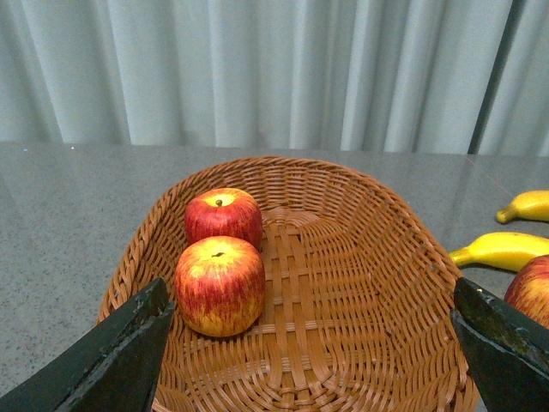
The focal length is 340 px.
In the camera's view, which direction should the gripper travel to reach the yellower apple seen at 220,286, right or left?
left
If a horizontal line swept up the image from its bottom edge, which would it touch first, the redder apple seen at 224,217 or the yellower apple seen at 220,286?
the yellower apple
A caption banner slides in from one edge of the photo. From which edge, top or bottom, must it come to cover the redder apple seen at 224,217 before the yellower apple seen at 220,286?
top
